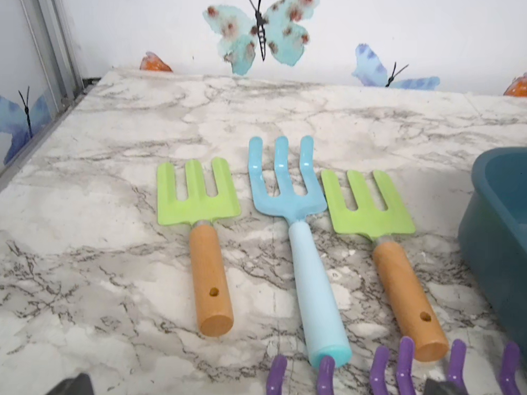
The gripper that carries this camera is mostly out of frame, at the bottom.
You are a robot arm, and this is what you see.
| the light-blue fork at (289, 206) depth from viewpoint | 0.300 m |
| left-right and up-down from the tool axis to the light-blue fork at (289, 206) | 0.030 m to the right / 0.057 m down |
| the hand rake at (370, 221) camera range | 0.295 m |
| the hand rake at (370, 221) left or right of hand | right |
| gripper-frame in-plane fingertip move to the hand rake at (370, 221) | 0.097 m to the right / 0.065 m down |
